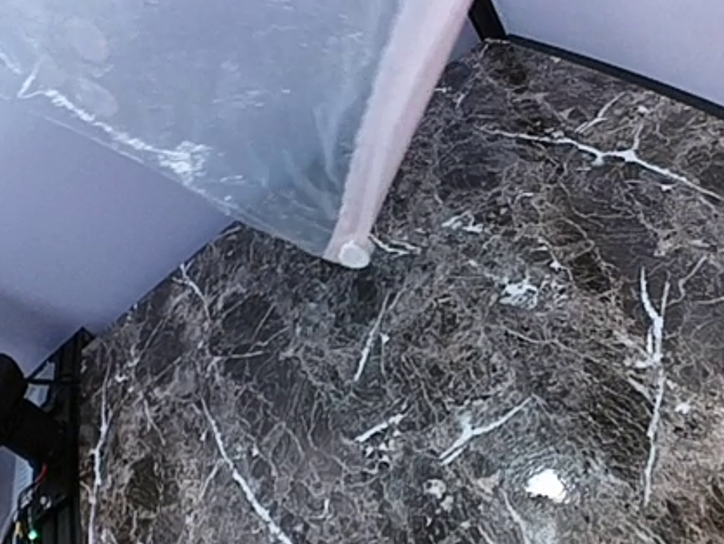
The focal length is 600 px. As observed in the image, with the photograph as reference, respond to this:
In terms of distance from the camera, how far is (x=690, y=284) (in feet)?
1.16

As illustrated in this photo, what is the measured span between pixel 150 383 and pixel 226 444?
17.0 cm

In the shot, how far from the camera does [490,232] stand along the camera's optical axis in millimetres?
490

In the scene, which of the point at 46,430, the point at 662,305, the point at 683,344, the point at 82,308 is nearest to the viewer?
the point at 683,344

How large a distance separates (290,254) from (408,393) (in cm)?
25.6

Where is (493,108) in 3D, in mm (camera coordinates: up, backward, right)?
(178, -619, 141)

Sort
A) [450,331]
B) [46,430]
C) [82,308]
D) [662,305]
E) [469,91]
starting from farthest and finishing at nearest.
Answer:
[82,308]
[469,91]
[46,430]
[450,331]
[662,305]

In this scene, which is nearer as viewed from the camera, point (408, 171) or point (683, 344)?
point (683, 344)

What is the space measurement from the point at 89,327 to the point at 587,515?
723mm

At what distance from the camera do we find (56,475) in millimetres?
573

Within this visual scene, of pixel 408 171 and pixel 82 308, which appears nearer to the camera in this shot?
pixel 408 171

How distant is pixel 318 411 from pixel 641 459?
0.25 m

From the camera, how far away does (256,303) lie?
1.971 feet

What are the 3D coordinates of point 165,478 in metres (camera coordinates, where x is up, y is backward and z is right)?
(-0.183, -0.494, -0.179)

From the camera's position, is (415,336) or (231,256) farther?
(231,256)

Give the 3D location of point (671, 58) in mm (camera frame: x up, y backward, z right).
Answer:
(209, -492, 292)

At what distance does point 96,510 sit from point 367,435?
1.009 feet

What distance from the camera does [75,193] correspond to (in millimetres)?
697

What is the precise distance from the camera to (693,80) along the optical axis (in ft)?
1.58

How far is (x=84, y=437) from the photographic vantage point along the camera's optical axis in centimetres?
61.3

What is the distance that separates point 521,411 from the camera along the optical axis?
0.36 m

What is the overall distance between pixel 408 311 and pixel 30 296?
22.01 inches

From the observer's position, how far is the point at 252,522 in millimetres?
413
